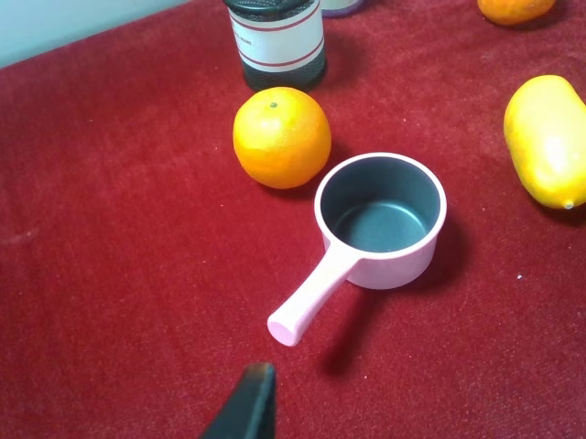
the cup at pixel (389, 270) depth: 34.8 centimetres.
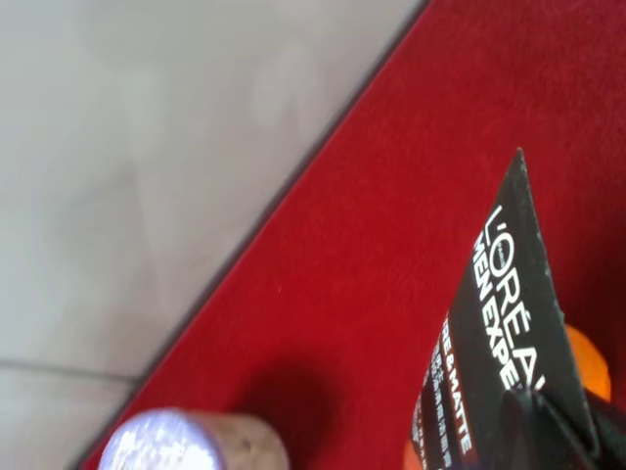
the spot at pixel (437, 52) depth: 40.7 centimetres.
